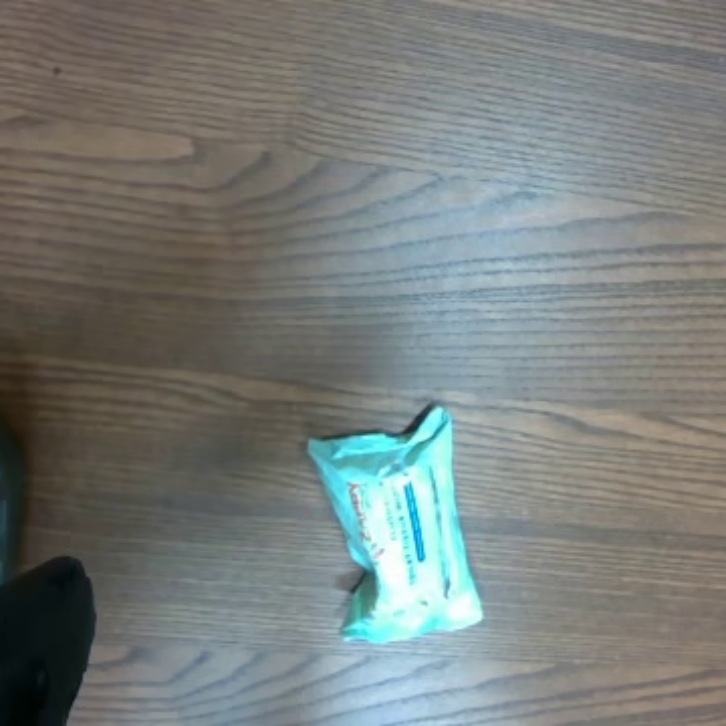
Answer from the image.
Input: What is the current distance between the fingertips and the snack bag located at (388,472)? Measure in cm. No need to be exact. Say it as you would aloud.
Output: twenty-six centimetres
